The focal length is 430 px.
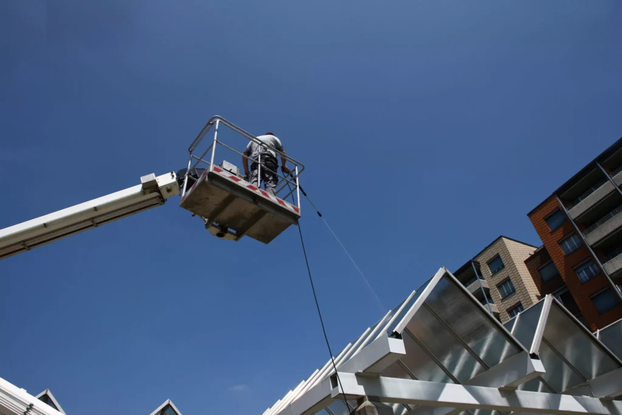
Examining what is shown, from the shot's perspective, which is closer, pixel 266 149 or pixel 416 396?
pixel 416 396

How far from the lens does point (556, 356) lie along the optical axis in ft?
31.1

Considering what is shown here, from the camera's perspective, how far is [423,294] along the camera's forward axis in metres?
7.42

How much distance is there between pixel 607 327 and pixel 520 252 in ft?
113

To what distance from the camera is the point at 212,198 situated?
281 inches

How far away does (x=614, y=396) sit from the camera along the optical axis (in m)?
9.42

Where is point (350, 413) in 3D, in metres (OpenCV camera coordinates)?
(0.58, 3.03, 6.40)

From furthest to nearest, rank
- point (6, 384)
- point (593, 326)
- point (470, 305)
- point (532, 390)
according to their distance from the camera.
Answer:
point (593, 326)
point (532, 390)
point (470, 305)
point (6, 384)

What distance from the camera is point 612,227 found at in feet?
103

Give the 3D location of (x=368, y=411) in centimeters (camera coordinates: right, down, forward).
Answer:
(81, 289, 615)

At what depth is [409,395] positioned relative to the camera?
6.91 metres

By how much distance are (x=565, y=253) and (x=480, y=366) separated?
105ft

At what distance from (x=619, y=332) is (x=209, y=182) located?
10055 mm

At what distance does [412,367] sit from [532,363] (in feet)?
6.78

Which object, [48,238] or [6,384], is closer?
[6,384]

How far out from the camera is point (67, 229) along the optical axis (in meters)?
8.05

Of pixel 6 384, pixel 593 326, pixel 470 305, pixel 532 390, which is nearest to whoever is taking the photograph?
pixel 6 384

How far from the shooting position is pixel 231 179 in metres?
6.87

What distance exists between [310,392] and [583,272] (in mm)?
33231

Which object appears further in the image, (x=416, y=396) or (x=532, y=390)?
(x=532, y=390)

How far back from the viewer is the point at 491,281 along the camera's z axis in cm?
4294

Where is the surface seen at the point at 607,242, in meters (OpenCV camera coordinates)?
(21.86, 2.60, 32.06)

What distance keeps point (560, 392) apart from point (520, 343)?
3.35 meters
